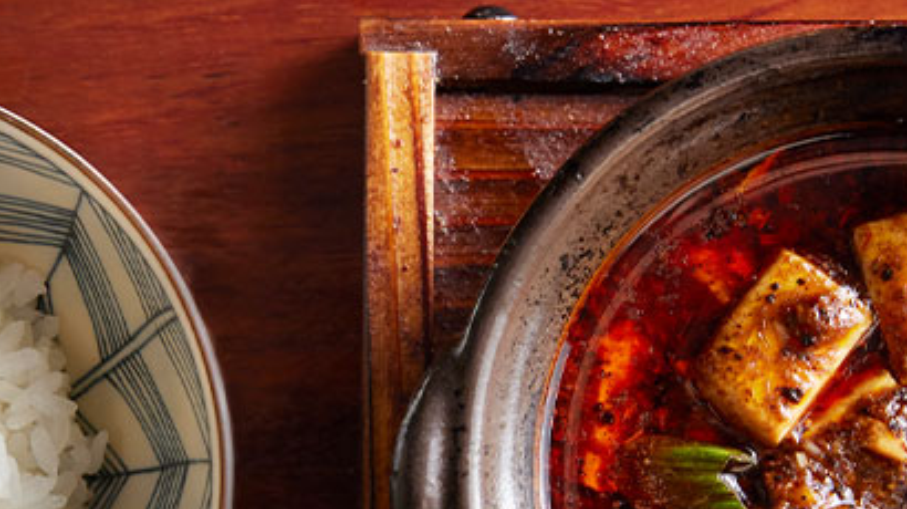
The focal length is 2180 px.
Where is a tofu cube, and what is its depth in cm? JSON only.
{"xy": [782, 346], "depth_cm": 33.1}
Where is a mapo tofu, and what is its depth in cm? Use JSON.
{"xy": [877, 472], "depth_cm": 33.3}
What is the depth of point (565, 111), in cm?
34.6
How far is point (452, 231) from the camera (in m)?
0.347
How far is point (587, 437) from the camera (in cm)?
33.9
